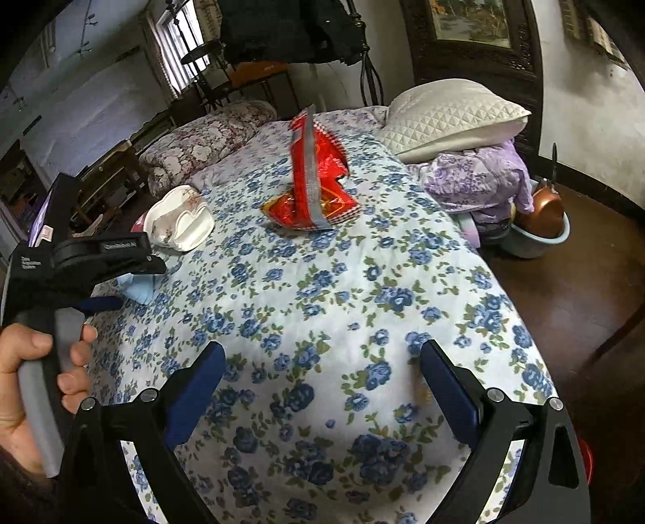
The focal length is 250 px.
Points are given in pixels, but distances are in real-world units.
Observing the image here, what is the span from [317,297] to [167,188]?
4.017 ft

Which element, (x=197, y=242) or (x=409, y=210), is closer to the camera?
(x=409, y=210)

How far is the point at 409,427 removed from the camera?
95mm

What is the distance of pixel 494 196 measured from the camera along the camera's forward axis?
335 millimetres

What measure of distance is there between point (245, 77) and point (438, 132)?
4.872ft

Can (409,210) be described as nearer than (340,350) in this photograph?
No

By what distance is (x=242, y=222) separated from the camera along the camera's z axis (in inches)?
9.71

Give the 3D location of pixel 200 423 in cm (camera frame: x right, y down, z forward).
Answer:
(-7.6, 9.1, 12.0)

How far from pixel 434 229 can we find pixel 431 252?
0.081 feet

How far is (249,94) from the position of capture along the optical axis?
4.401ft

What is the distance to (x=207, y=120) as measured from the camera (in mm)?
1128

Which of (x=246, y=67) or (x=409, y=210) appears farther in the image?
(x=246, y=67)

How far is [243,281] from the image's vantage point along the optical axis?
0.617 feet

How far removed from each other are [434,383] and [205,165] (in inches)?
51.38

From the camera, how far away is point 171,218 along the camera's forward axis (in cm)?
24.3

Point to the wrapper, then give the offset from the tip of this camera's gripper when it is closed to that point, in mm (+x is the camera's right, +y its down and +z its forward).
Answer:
[313,189], offset (-8, -99, 44)

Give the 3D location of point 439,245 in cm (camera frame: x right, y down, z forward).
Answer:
(8.0, -2.0, 15.8)

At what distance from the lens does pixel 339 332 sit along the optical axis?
13.9 cm
